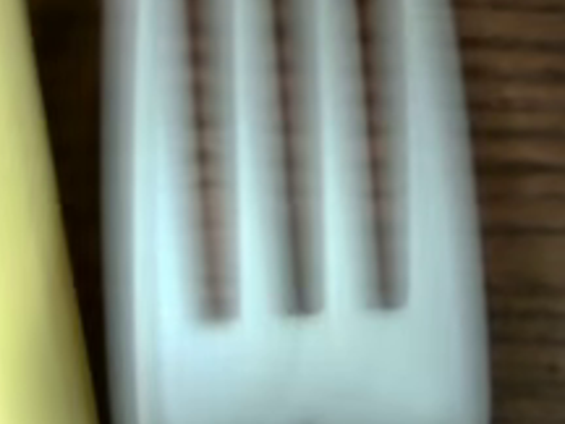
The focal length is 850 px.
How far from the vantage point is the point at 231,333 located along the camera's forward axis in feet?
0.24

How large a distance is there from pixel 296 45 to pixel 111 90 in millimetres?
15

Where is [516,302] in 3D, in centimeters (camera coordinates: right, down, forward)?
(2.2, 0.8, 7.8)

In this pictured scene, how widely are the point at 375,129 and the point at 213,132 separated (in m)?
0.01

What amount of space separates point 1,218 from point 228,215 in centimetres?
1.8

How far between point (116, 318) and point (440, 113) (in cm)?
3.4

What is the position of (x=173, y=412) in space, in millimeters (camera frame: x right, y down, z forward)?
(-10, 18, 76)

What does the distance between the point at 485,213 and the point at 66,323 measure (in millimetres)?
37

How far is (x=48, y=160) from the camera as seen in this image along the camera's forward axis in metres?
0.07

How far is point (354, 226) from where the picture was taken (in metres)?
0.07

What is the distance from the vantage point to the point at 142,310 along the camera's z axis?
74 millimetres

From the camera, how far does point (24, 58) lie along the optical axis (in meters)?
0.06

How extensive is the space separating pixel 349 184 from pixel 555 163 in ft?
0.06

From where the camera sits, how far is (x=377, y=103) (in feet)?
0.22

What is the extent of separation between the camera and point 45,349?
7.3 cm

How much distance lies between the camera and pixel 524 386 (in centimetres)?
8.2

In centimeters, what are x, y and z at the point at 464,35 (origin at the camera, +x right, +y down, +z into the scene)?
(1.4, -1.4, 6.6)

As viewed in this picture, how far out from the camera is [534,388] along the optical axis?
82mm
